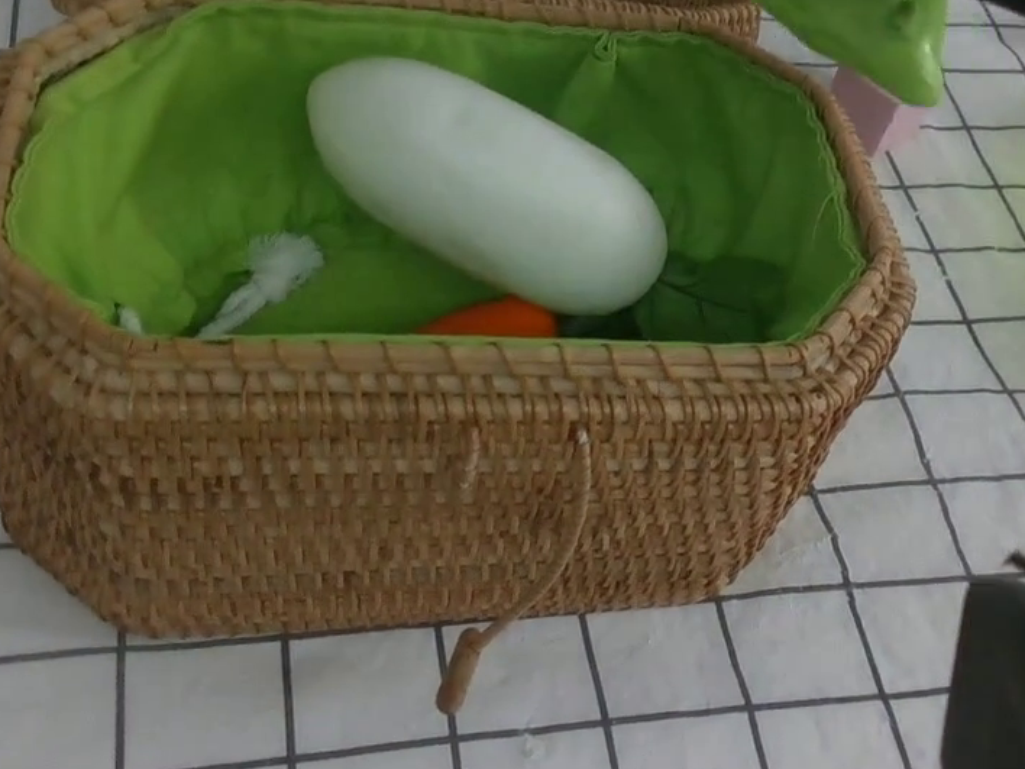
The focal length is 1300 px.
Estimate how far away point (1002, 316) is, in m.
0.567
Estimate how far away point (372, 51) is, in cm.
42.6
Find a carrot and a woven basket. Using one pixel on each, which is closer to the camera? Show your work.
Carrot: at (490, 314), depth ≈ 44.1 cm
Woven basket: at (264, 484), depth ≈ 34.4 cm
Comparison: 34.4 < 44.1
Answer: woven basket
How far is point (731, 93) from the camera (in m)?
0.433
